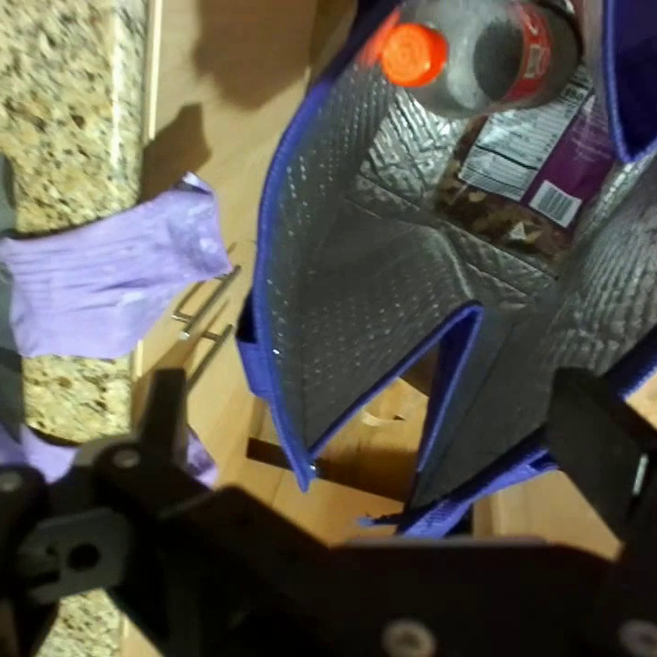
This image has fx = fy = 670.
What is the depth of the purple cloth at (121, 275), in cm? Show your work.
True size ≈ 18.5 cm
Edges: (10, 314), (222, 241)
Size in the image = √((222 - 10)² + (314 - 241)²) = 224 px
Distance from the camera = focal length × true size / size in the image = 670 × 18.5 / 224 = 55.3 cm
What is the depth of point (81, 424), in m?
0.596
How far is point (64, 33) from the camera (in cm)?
43.9
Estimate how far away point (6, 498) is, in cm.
10.2
